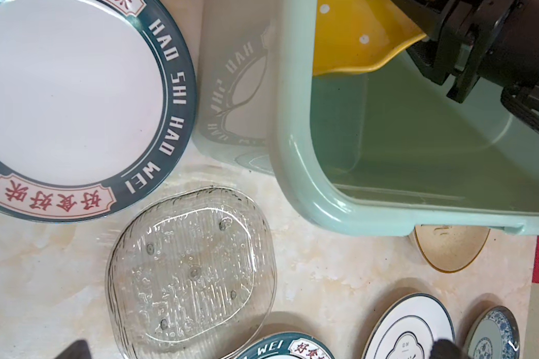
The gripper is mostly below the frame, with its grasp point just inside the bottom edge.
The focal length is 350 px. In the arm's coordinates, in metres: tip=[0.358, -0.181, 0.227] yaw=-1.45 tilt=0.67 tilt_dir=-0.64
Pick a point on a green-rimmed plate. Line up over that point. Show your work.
Green-rimmed plate: pixel (48, 80)
Where the gripper would land: (132, 227)
Gap right in the picture ≈ -0.057 m
Gap up in the picture ≈ 0.105 m
Picture right, in the arm's axes = (cos(yaw), sin(yaw)) = (cos(-1.45), sin(-1.45)) = (0.121, -0.993)
Picture up, in the arm's axes = (-sin(yaw), cos(yaw)) = (0.993, 0.121)
Move = gap right × picture right + gap up × picture up = -0.057 × (0.121, -0.993) + 0.105 × (0.993, 0.121) = (0.097, 0.069) m
Target = tip + move = (0.358, -0.181) + (0.097, 0.069) = (0.455, -0.112) m
Length of the move = √(0.097² + 0.069²) = 0.119 m
Lined up to begin with (within 0.02 m)? 0.119 ≥ 0.02, so no
